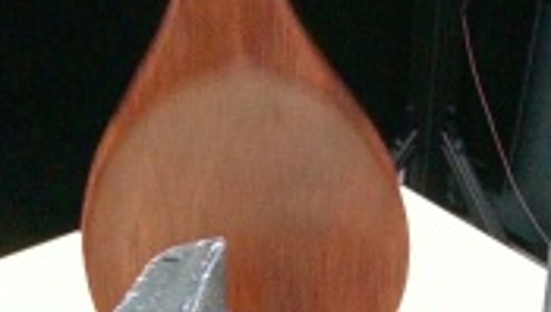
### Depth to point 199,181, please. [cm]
15.4 cm

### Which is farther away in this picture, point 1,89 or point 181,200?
Point 1,89

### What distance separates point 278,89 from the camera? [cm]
14.9 cm

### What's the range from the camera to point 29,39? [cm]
110.2 cm

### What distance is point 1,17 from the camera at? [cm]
106.9 cm

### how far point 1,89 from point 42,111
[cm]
7.3 cm

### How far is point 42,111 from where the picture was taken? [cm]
115.2 cm

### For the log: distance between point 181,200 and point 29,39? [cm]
102.7 cm

